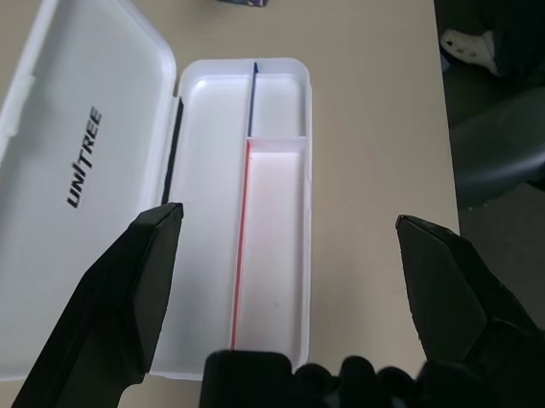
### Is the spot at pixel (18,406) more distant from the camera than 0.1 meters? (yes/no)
no

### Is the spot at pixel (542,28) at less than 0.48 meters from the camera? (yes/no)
no

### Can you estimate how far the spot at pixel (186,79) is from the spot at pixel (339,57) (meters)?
roughly 0.105 meters

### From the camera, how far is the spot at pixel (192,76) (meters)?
roughly 0.257 meters

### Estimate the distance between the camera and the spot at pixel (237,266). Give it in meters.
roughly 0.207 meters

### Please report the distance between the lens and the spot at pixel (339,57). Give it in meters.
roughly 0.262 meters

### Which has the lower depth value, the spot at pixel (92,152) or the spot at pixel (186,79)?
the spot at pixel (92,152)

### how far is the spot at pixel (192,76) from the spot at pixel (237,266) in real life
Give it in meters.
roughly 0.136 meters

